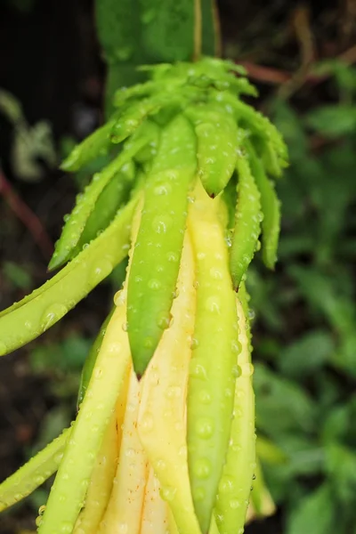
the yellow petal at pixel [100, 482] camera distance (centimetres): 24
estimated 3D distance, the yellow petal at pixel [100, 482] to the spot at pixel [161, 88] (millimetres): 121
